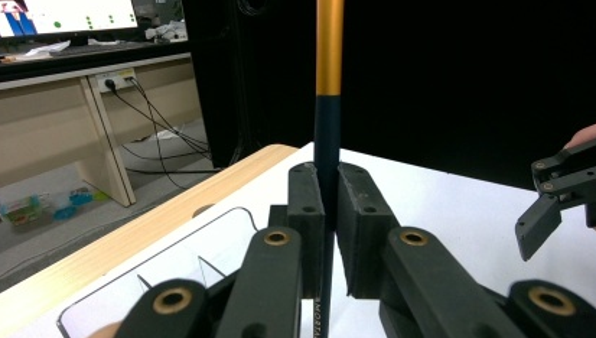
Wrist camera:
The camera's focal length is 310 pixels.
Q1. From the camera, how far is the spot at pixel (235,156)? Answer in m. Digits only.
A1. 1.51

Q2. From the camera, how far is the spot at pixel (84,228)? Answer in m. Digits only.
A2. 1.50

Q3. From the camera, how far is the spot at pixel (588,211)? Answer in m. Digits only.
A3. 0.20

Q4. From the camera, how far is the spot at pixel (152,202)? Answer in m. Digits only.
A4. 1.66

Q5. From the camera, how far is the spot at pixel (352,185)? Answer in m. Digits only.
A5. 0.09

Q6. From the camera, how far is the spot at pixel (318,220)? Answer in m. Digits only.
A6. 0.08

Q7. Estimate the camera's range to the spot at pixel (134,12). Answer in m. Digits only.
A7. 1.59

